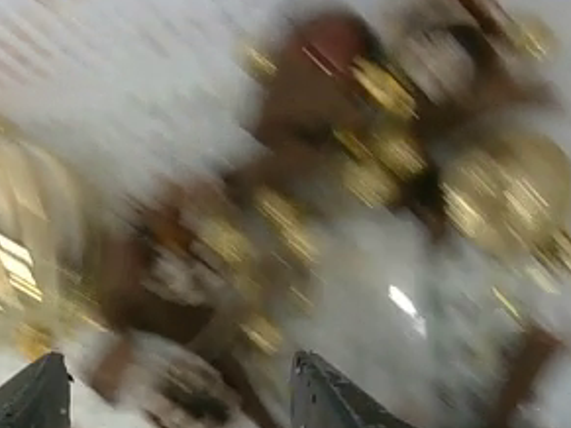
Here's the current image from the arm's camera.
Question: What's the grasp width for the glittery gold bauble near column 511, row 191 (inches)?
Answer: Around 1.4in, I'd say.

